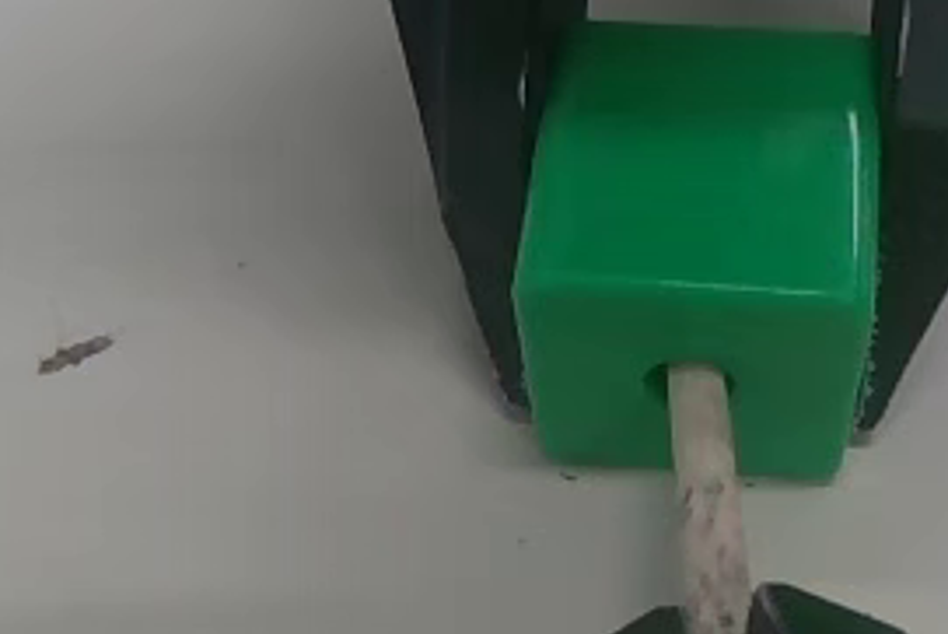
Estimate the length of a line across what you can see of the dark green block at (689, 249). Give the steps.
Actual span ~ 2.7 cm
Edge pixels: (522, 239), (875, 261)
Apparent span = sqrt((875 - 522)**2 + (261 - 239)**2) = 354 px
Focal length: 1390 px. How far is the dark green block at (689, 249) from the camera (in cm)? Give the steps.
Depth = focal length * actual span / apparent span = 1390 * 2.7 / 354 = 10.6 cm
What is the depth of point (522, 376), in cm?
11.8
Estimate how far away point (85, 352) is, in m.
0.135
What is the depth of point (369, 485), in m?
0.126
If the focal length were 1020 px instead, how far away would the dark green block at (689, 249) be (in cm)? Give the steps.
Depth = focal length * actual span / apparent span = 1020 * 2.7 / 354 = 7.8 cm
